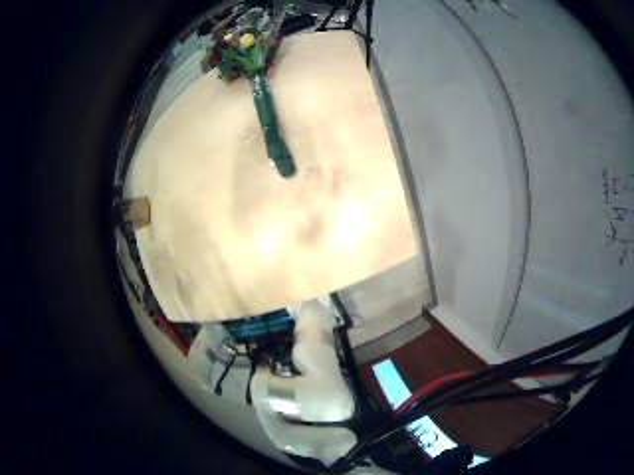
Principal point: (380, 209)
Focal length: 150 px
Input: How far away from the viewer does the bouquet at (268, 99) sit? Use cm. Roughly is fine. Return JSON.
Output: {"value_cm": 23}
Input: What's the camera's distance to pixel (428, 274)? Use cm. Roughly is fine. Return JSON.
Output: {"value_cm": 139}
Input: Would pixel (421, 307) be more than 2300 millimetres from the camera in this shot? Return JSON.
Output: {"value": false}
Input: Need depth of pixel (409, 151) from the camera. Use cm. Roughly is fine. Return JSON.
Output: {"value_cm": 111}
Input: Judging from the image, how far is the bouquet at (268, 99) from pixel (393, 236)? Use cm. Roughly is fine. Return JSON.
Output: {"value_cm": 46}
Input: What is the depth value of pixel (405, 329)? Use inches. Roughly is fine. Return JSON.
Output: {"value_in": 51}
